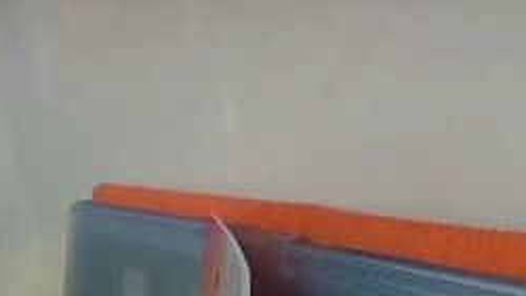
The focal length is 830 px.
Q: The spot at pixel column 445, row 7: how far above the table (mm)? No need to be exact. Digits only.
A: 0
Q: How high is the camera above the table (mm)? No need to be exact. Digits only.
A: 76
